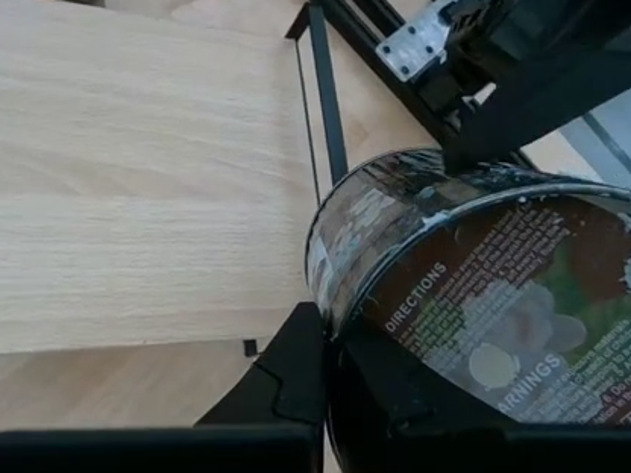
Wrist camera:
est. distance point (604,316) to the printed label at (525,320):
1.6 cm
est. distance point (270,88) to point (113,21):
10.2 cm
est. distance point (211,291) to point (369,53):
39.7 cm
